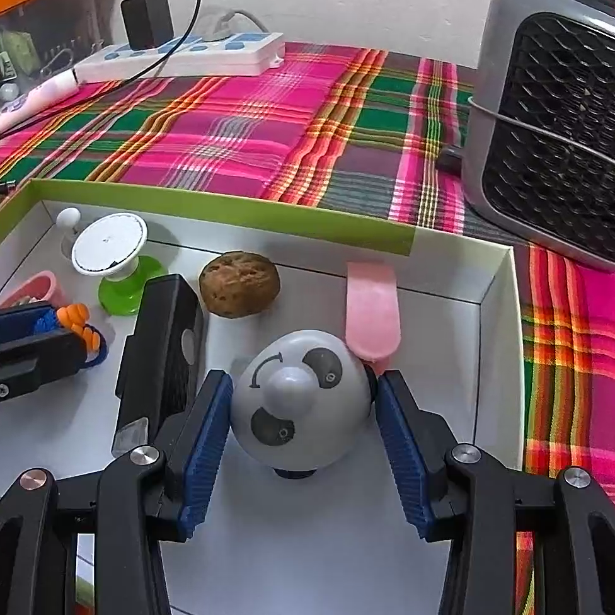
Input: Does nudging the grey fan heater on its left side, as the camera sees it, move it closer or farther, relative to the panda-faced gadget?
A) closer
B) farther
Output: B
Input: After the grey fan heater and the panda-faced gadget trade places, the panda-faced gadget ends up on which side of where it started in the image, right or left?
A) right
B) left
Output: A
